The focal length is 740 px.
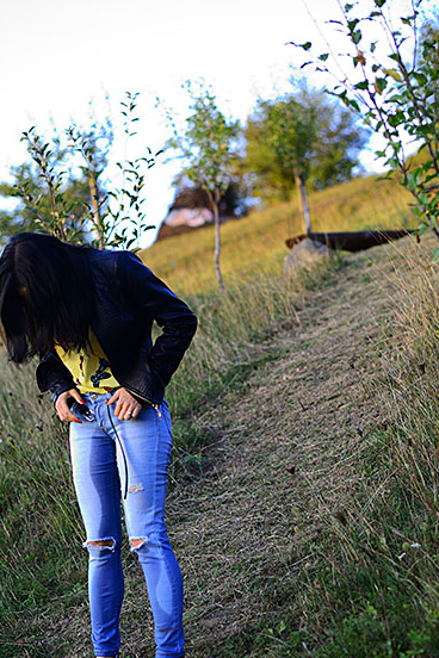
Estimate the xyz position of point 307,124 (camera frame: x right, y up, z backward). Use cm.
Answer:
(180, 419, -1528)

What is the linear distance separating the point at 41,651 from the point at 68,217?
3068mm

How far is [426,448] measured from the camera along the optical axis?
12.9ft

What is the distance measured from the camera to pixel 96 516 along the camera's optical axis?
312cm

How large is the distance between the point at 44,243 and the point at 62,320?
307 millimetres

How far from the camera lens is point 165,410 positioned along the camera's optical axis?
10.1 ft

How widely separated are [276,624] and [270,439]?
214cm

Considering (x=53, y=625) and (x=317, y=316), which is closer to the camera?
(x=53, y=625)

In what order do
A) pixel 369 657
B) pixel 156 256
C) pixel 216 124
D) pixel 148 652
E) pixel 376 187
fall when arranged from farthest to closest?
pixel 156 256
pixel 376 187
pixel 216 124
pixel 148 652
pixel 369 657

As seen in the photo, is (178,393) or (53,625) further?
(178,393)

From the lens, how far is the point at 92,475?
122 inches

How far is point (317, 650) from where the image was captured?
9.72 ft

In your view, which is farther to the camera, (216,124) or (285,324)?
(216,124)

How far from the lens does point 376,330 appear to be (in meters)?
6.26

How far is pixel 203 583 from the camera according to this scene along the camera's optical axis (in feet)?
13.2

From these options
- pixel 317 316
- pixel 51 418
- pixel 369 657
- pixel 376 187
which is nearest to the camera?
pixel 369 657

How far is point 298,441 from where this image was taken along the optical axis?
5.14 metres

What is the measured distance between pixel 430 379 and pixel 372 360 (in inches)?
43.5

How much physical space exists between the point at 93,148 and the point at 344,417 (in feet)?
9.45

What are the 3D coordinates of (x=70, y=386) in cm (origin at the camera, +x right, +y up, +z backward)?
(-64, -25, -316)

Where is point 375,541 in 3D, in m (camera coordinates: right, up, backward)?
(0.74, -1.02, -3.47)

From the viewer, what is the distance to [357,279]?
8.71 meters

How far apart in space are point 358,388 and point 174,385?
2.21 m
